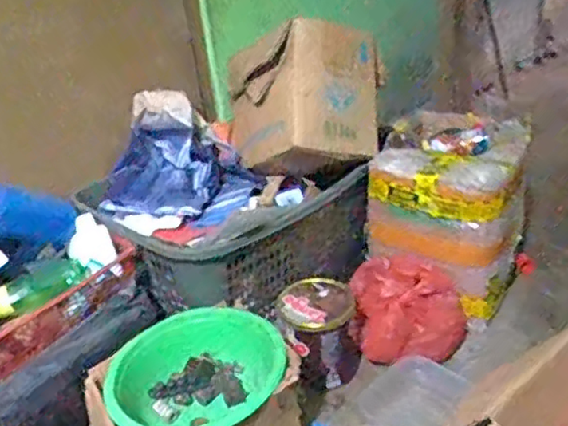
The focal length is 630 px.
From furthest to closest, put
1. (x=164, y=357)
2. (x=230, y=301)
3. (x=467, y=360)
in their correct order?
(x=467, y=360) → (x=230, y=301) → (x=164, y=357)

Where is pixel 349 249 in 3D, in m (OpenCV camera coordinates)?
(0.132, 0.073, 1.270)

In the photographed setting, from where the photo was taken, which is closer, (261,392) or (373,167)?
(261,392)

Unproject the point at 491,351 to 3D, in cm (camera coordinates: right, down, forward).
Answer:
(42.1, 28.1, 127.7)

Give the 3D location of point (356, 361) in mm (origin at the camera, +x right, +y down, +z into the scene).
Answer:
(137, 282, 1191)

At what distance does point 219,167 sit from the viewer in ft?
4.27

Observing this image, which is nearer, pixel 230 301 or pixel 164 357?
pixel 164 357

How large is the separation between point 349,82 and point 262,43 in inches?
8.05

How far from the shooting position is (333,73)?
3.950ft

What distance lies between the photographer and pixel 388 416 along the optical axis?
3.576 ft

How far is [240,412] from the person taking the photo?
103.0 centimetres

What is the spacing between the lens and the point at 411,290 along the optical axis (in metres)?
1.22

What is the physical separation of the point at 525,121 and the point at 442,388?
1.910 feet

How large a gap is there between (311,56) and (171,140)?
0.35 m

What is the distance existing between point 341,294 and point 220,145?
1.322ft

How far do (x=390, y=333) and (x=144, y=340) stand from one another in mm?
476

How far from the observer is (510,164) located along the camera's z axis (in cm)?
127.3

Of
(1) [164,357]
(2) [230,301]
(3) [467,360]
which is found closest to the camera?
(1) [164,357]

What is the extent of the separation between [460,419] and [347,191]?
470 mm

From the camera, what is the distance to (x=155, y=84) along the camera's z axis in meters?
1.41

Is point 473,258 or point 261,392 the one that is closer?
point 261,392

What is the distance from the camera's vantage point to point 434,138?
4.443 feet

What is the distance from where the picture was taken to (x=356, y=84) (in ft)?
4.02
